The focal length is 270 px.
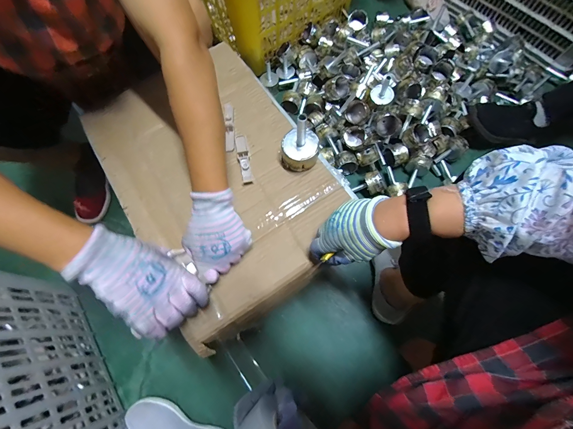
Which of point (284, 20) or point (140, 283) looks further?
point (284, 20)

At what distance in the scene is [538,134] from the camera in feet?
2.44

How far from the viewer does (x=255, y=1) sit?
71.7cm

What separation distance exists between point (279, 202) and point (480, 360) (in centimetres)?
34.6

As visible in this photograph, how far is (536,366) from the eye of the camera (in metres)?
0.30

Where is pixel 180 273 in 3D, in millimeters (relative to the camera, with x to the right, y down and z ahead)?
(-128, 71, 324)

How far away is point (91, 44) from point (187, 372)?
68.2cm

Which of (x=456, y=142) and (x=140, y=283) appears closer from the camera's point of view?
(x=140, y=283)

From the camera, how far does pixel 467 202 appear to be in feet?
0.90

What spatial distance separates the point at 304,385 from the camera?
63.1 cm

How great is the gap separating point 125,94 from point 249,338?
612mm

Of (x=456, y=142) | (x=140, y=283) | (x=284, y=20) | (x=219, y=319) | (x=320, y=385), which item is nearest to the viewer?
(x=140, y=283)

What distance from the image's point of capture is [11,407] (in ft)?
1.26

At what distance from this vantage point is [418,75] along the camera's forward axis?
84.6 cm

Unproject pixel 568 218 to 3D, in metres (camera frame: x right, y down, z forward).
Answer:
(0.247, 0.004, 0.234)

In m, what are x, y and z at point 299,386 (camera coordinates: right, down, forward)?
(0.031, 0.406, 0.630)

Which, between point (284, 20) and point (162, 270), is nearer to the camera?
point (162, 270)

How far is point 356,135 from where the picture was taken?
2.519 ft

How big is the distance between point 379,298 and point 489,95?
0.73 m

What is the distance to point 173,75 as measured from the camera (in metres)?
0.34

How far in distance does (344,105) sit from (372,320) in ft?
1.95

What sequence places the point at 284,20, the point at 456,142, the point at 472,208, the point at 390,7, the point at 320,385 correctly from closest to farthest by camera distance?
the point at 472,208, the point at 320,385, the point at 456,142, the point at 284,20, the point at 390,7

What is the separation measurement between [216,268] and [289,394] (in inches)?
7.19
